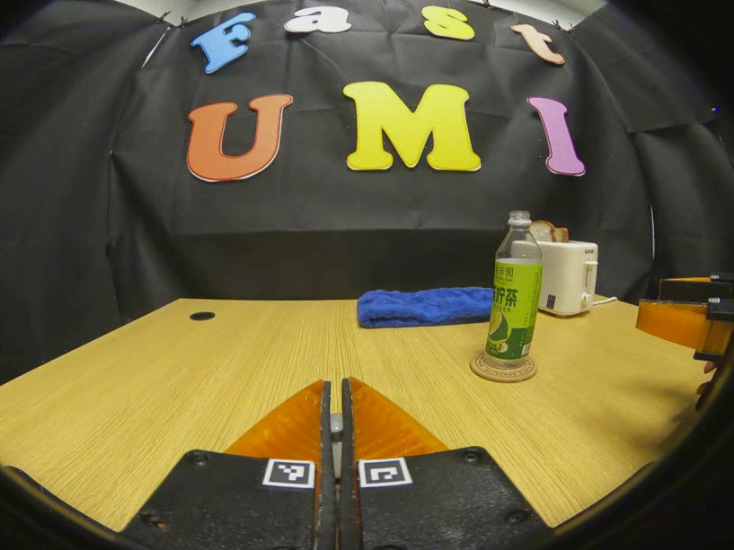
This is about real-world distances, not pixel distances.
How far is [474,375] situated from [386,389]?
104mm

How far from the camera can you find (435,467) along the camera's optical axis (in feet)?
0.220

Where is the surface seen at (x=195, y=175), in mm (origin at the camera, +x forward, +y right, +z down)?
(556, -410, -275)

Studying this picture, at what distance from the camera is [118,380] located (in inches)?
8.11

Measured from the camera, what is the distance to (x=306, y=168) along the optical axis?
57.6 cm

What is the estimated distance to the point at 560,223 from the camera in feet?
1.988

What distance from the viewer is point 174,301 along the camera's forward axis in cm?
56.3

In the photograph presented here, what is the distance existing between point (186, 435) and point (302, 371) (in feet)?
0.537

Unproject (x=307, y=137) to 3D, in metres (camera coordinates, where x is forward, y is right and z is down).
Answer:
(0.569, -0.128, -0.357)

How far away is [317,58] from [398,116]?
12.20 inches

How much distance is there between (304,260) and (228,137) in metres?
0.402

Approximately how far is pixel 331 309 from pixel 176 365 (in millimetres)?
330

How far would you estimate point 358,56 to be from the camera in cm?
53.8

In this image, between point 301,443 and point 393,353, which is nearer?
point 301,443

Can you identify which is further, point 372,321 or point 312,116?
point 312,116

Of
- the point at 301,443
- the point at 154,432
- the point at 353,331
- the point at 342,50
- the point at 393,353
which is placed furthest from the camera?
the point at 342,50

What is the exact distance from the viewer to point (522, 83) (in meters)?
0.542

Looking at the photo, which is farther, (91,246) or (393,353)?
(91,246)

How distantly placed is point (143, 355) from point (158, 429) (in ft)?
0.592

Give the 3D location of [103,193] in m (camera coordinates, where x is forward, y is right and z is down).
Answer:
(0.477, -0.691, -0.243)

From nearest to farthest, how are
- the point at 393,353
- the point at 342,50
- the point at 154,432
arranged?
the point at 154,432, the point at 393,353, the point at 342,50

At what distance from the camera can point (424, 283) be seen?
0.632 m

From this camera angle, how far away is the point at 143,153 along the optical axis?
0.512 m
